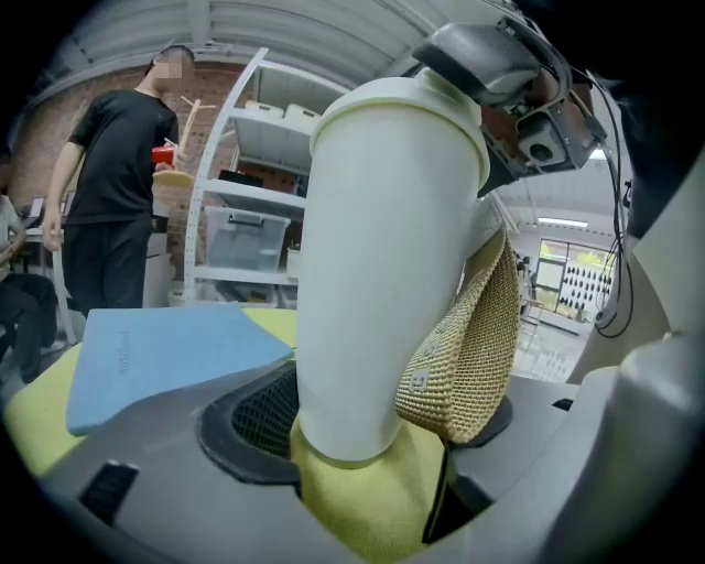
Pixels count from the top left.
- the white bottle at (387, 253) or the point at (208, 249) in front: The white bottle at (387, 253)
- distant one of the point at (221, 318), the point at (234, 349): The point at (221, 318)
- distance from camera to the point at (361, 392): 5.6 centimetres
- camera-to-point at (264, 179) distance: 119.1 centimetres
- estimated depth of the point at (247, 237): 73.3 centimetres
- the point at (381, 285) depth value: 4.8 centimetres
